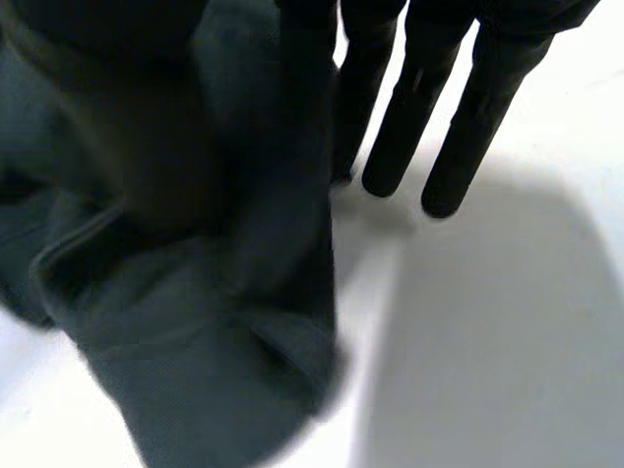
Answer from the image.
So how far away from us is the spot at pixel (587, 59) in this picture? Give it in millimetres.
Roughly 228 millimetres from the viewpoint.
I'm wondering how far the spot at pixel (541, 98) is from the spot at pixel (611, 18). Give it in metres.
Looks like 0.086 metres.
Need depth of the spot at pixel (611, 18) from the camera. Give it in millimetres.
That's 240 millimetres.
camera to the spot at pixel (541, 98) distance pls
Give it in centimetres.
The camera is 21.6 centimetres from the spot at pixel (541, 98).
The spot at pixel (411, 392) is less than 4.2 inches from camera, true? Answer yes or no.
No.
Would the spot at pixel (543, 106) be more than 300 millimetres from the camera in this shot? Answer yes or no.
No.
